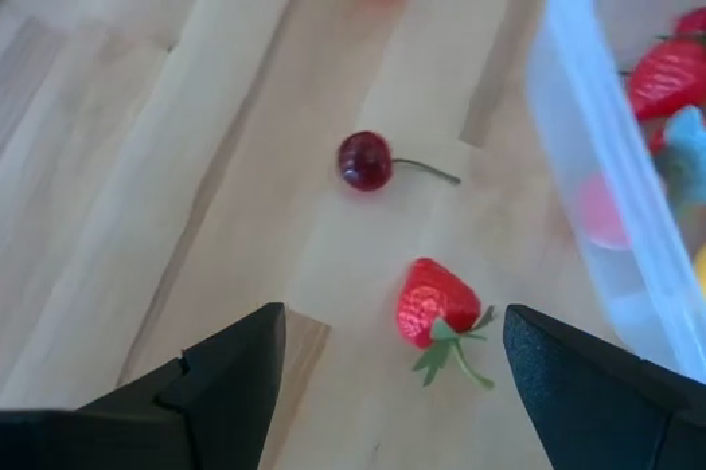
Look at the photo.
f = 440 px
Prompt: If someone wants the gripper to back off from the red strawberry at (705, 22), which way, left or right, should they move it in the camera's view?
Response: Left.

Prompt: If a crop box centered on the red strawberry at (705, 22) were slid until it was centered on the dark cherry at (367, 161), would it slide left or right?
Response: Left.

